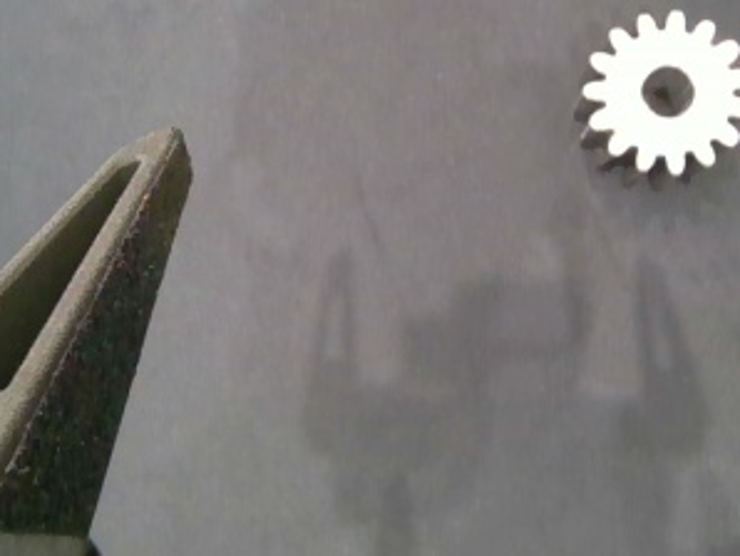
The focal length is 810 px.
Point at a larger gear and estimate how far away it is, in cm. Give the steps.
Position in the image: (659, 122)
Opposite edges: (658, 28), (679, 175)
Size in the image = √((679 − 658)² + (175 − 28)²) = 148 px
Physical size ≈ 4.6 cm
Depth = focal length × physical size / size in the image = 810 × 4.6 / 148 = 25.2 cm
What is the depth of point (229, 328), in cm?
27.9
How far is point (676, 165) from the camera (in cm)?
24.2
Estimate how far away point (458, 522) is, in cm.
26.7
